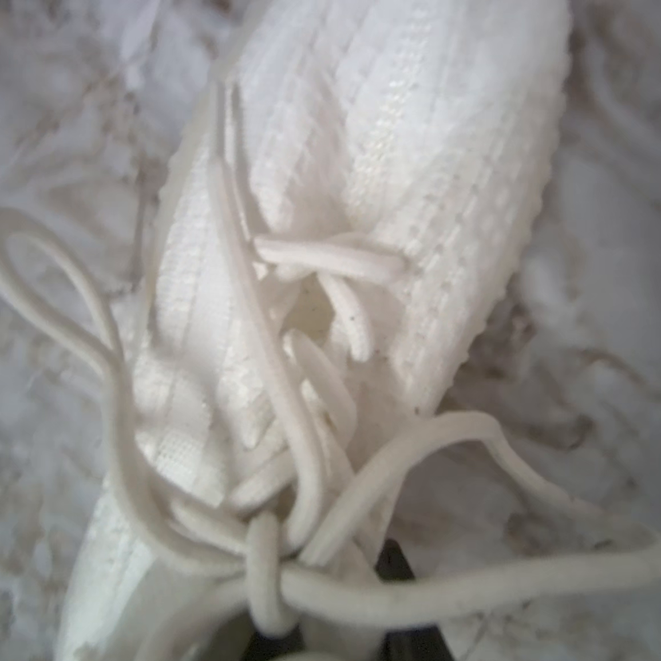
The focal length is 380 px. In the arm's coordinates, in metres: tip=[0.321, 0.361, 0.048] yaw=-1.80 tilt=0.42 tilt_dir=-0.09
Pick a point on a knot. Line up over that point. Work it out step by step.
Knot: pixel (274, 618)
Going straight down, the gripper lands at: (356, 503)
Gap right in the image ~ -0.008 m
Gap up in the image ~ 0.016 m, after correcting for the viewing angle (in raw pixels, the point is below the landing spot)
Image right, in the arm's axes = (cos(yaw), sin(yaw)) = (cos(-1.80), sin(-1.80)) = (-0.227, -0.974)
Image up, in the arm's axes = (-sin(yaw), cos(yaw)) = (0.974, -0.227)
Move = gap right * image right + gap up * image up = -0.008 * (-0.227, -0.974) + 0.016 * (0.974, -0.227) = (0.017, 0.004) m
Goal = tip + move = (0.321, 0.361) + (0.017, 0.004) = (0.338, 0.365) m
Distance to move = sqrt(0.017**2 + 0.004**2) = 0.017 m
Lined up before the move (within 0.02 m)? 0.017 < 0.02, so yes
